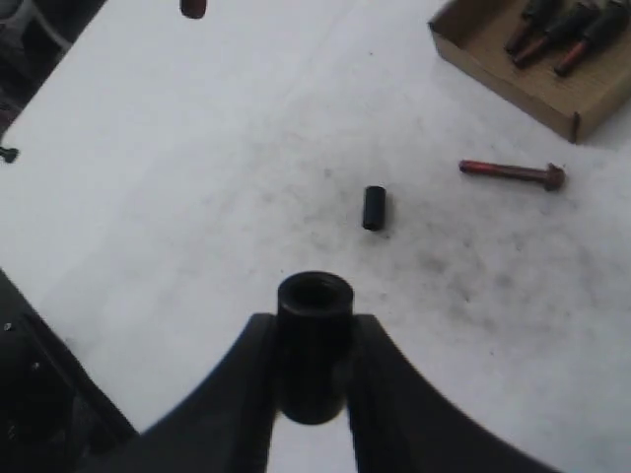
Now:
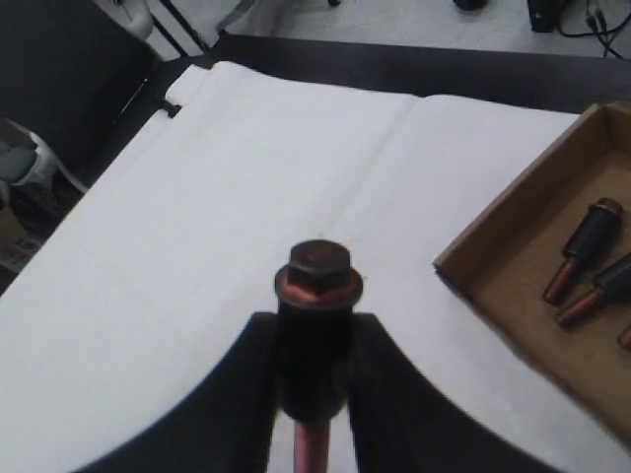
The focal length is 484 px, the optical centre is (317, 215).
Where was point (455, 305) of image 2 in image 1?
[439, 64]
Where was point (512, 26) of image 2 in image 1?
out of view
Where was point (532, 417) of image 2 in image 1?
[489, 125]
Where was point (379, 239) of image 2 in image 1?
[381, 25]
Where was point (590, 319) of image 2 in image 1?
[536, 60]
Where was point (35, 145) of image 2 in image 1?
out of view
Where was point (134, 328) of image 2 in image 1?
[168, 110]
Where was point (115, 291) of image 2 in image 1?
[145, 85]
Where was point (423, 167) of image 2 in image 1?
out of view
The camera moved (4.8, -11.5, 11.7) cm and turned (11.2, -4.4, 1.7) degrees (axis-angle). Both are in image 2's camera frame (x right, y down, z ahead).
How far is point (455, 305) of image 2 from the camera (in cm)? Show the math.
In image 1: (439, 64)
Lens distortion: small
With the camera's turn undone = (439, 64) rotated by (-11.2, 4.4, -1.7) degrees = (470, 157)
Shift in y = 157 - 305 = -148 px
Pixels from centre = 157 - 215 = -58 px
Depth = (focal length * move down - pixels from centre * move ahead) / shift = (484 * (-11.5) - (-58) * 11.7) / (-148) = (-5566 - (-678.6)) / (-148) = -4887.4 / (-148) = 33.0 cm
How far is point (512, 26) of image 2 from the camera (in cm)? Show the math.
In image 1: out of view, so can't triangulate
Depth ≈ 147.5 cm
